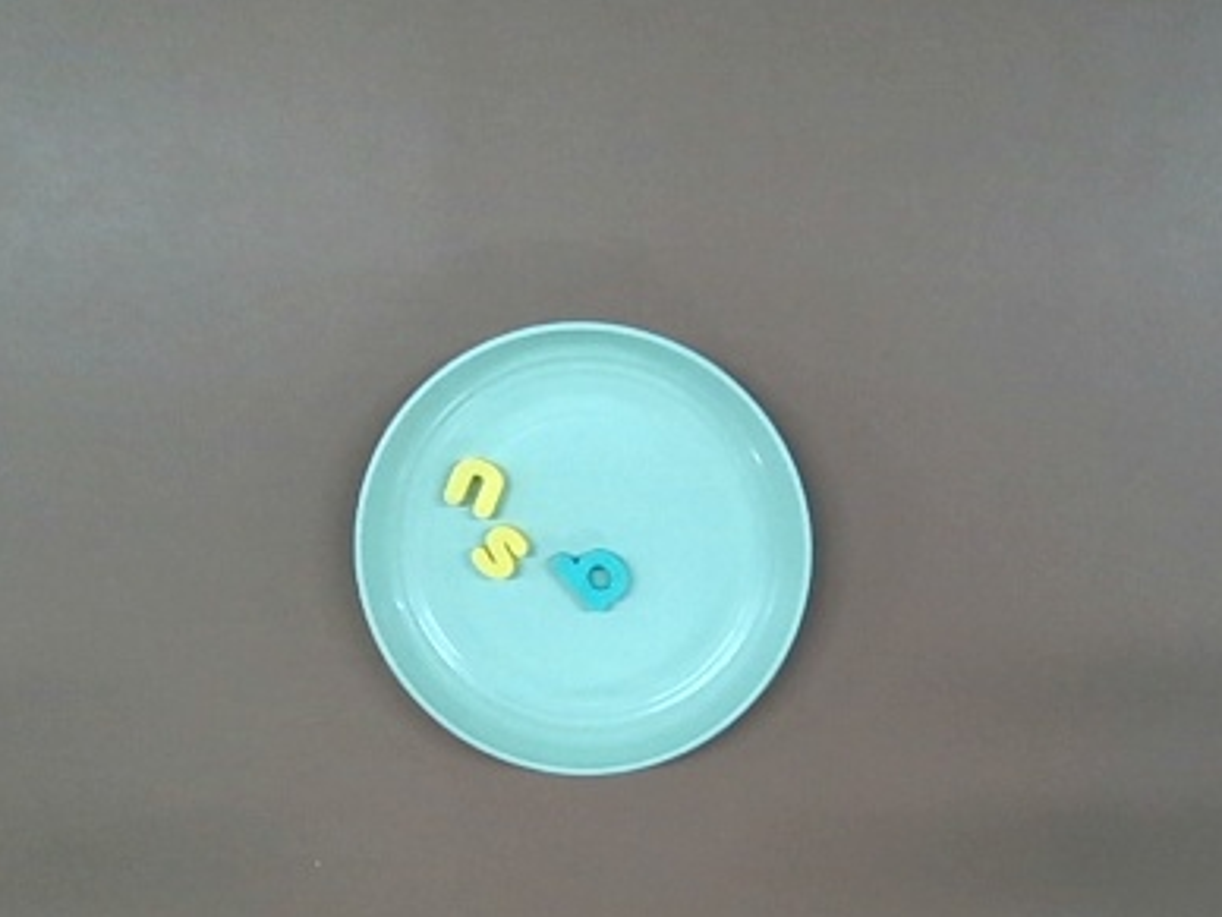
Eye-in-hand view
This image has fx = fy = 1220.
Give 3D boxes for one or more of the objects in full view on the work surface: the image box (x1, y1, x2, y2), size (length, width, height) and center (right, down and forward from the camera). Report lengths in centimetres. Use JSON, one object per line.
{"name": "light blue plate", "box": [356, 321, 813, 775], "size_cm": [19.4, 19.2, 2.1], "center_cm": [-1.2, 4.2, 54.5]}

